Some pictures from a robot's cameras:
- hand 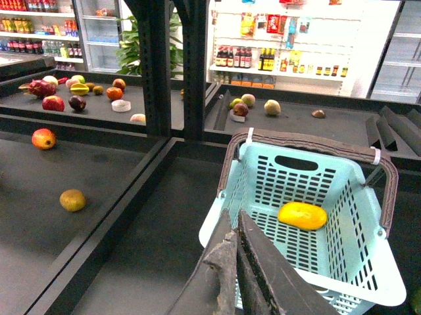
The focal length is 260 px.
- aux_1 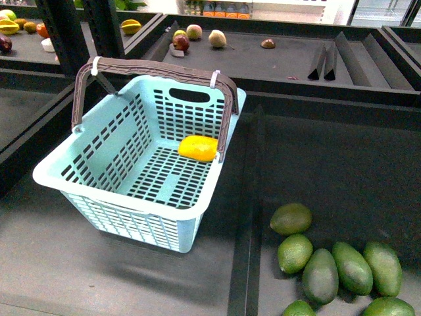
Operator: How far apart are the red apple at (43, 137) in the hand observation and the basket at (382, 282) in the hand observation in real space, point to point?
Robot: ~42.3 in
